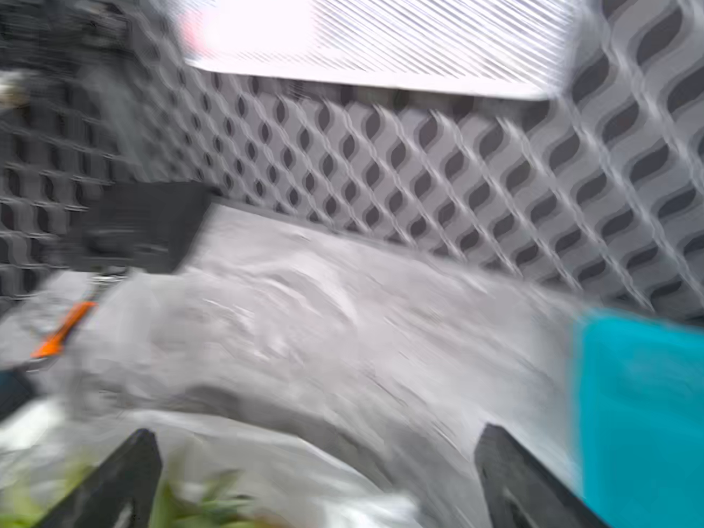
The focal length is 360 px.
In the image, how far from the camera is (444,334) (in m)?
0.509

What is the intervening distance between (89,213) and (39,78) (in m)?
0.218

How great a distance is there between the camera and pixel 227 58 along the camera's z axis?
0.391m

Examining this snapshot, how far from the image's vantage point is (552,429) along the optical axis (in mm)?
427

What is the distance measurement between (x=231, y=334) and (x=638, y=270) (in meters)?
0.566

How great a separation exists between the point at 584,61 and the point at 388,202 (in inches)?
12.06

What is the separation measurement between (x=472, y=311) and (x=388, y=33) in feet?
1.173

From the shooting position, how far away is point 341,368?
479mm

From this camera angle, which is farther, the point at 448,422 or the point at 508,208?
the point at 508,208

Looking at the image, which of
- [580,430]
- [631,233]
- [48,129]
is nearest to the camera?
[580,430]

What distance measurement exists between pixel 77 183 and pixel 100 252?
19.9cm

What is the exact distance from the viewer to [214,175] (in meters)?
0.744

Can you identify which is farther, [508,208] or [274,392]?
[508,208]

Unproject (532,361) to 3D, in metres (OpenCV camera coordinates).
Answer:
(0.225, 0.113, 0.481)

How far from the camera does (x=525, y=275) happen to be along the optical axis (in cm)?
58.4

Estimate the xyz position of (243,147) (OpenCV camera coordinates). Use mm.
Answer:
(-208, -207, 664)

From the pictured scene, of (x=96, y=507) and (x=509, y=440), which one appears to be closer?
(x=96, y=507)

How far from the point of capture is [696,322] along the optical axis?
536 mm

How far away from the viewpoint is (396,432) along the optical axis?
1.403 feet

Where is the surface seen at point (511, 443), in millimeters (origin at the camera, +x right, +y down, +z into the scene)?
(38, 40, 93)

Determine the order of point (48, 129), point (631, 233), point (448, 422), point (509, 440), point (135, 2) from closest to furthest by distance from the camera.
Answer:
point (509, 440)
point (448, 422)
point (631, 233)
point (135, 2)
point (48, 129)

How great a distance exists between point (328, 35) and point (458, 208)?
1.049ft

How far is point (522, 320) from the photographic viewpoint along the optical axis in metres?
0.521
